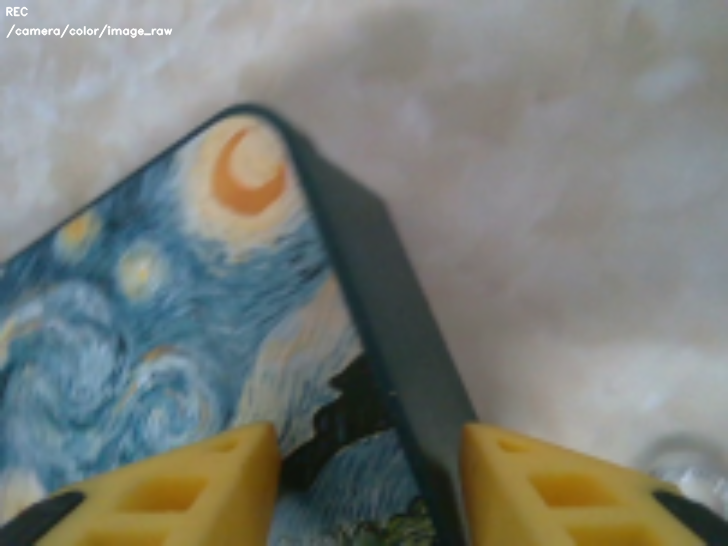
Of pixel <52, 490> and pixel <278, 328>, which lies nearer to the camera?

Pixel <278, 328>

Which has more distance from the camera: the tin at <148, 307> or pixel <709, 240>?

Pixel <709, 240>

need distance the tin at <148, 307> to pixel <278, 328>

About 0.036 m

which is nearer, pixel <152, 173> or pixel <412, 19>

Pixel <152, 173>

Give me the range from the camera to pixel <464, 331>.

About 0.156 m

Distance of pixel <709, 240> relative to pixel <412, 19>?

About 0.127 m

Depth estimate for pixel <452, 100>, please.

About 0.162 m

